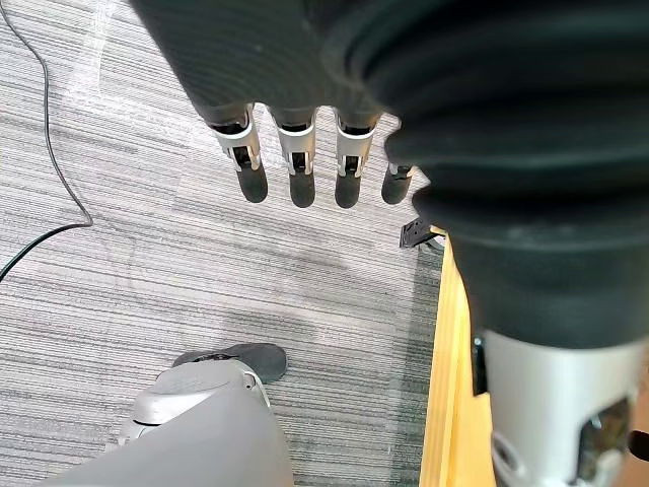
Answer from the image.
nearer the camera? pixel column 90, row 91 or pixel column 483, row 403 pixel column 483, row 403
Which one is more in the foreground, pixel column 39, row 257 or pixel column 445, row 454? pixel column 445, row 454
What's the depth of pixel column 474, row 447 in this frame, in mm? 377mm
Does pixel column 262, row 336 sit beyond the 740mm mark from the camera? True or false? false
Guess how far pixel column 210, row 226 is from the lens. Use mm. 536mm
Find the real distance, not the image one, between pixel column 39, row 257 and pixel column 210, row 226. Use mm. 248mm
